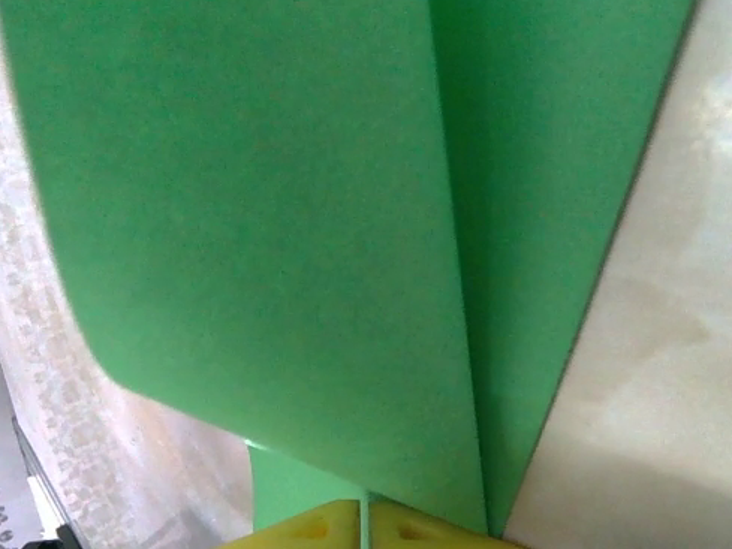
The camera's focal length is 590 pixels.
> distance from camera to the point at <577, 219>? (Unit: mm)
55
> The point at <127, 485>: how much farther than the point at <578, 207>? (Unit: mm)
198
> Please determine how far apart the point at <416, 232> and the point at <379, 335> are. (Unit: mm)
13
> From where the camera sits, does the point at <379, 335> lie nearer than the point at <160, 542>?
Yes
> For this image, determine the depth of the point at <261, 181>. (Unit: mm)
62
> the point at <416, 232> further than 100mm from cam
No
> Please give distance of the point at <127, 485> from the point at <578, 207>. (Unit: mm)
254
